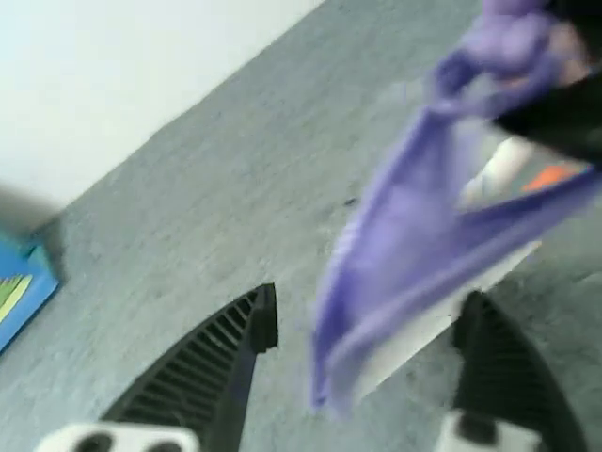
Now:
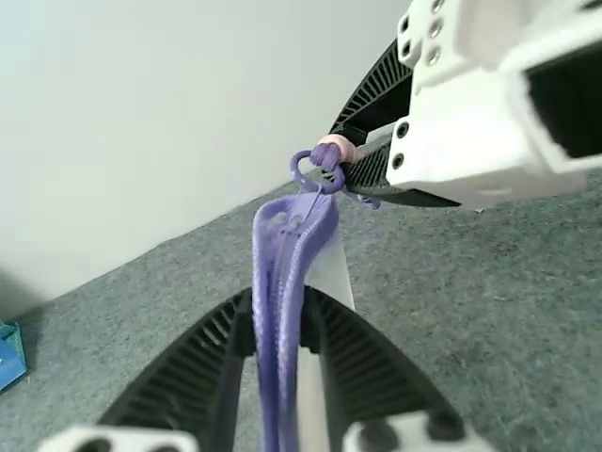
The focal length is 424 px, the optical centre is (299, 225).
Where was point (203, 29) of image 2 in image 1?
out of view
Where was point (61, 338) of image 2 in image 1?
[83, 247]
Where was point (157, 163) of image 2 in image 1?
[124, 35]
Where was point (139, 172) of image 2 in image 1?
[107, 51]
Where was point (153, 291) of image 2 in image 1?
[162, 186]
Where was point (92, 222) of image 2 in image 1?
[75, 121]
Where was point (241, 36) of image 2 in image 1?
out of view
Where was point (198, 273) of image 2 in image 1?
[204, 160]
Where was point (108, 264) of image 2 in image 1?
[108, 163]
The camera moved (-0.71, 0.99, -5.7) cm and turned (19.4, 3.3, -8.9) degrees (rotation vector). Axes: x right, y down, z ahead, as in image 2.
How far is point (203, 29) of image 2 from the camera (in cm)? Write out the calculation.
Match in image 1: out of view, so can't triangulate
Depth ≈ 44.4 cm
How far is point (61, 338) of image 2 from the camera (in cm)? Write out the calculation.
Match in image 1: (83, 247)
Lens distortion: small
Without the rotation = (83, 247) rotated by (-19.4, -3.3, 8.9) degrees = (23, 361)
Disparity in x = 23 − 61 = -38 px
Pixels from centre = 23 − 299 = -276 px
Depth = (focal length × move right − pixels from centre × move ahead) / disparity = (424 × (-0.71) − (-276) × (-5.7)) / (-38) = (-301.04 − 1573.2) / (-38) = -1874.24 / (-38) = 49.3 cm
